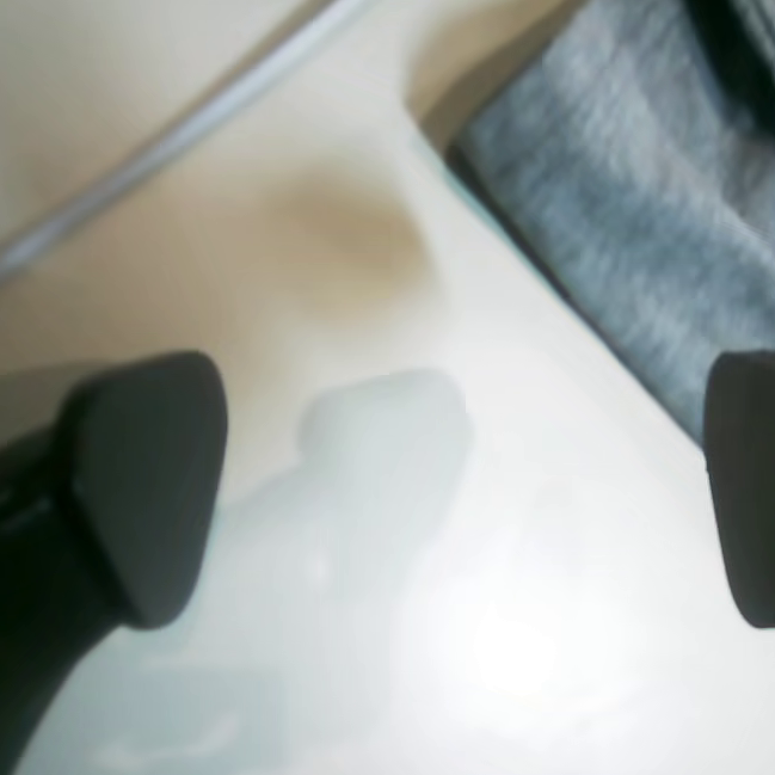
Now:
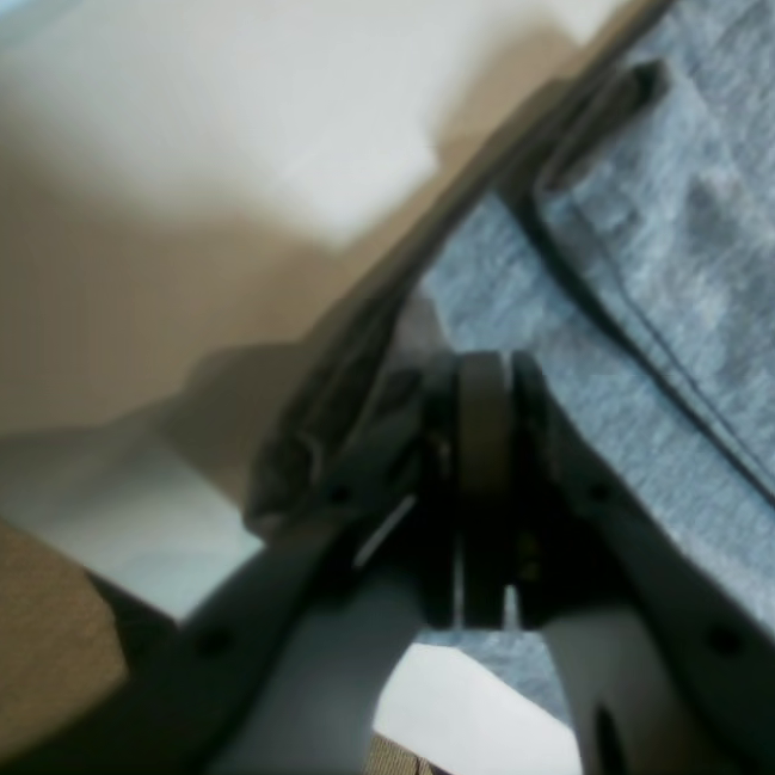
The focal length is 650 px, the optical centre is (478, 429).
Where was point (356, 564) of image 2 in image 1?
on the gripper
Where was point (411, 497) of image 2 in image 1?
on the gripper
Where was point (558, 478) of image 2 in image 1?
on the gripper
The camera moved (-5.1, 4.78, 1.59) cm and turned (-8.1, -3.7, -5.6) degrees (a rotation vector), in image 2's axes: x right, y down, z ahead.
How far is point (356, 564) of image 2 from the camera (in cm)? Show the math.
Match in image 1: it moves with the camera, so can't triangulate
Depth ≈ 7.8 cm
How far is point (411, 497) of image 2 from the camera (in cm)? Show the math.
Match in image 1: it moves with the camera, so can't triangulate
Depth ≈ 8.9 cm
